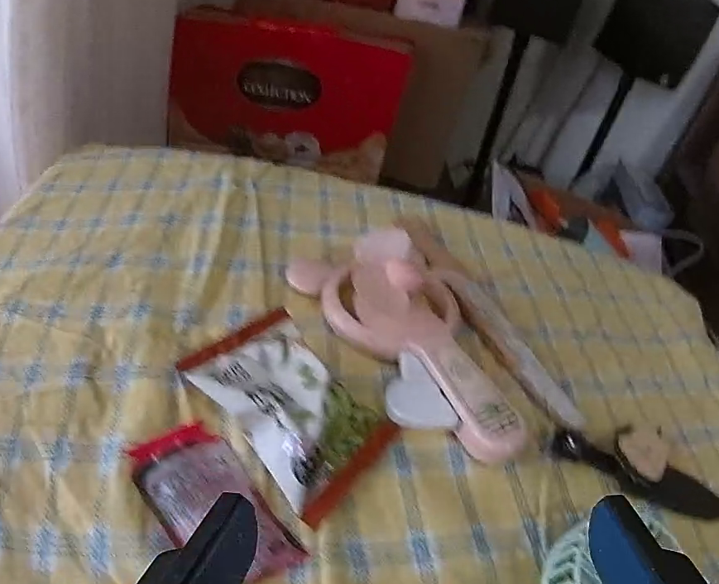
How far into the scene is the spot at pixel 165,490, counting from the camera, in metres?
about 0.199 m

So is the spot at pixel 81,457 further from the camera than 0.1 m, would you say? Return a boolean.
true

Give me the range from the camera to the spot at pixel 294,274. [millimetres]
about 321 mm

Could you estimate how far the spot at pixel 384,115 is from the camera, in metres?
about 0.653 m

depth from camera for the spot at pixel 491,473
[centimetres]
about 24.1 cm

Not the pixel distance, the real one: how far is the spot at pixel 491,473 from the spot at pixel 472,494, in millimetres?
about 18 mm

